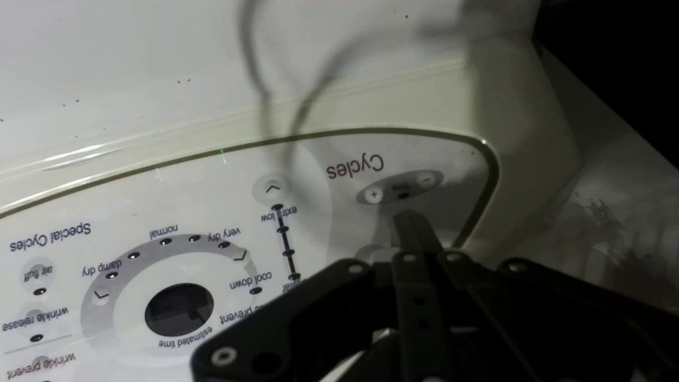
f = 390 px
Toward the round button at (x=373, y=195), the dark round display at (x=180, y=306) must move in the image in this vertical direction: up.
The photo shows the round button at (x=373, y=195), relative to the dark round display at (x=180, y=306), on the right.
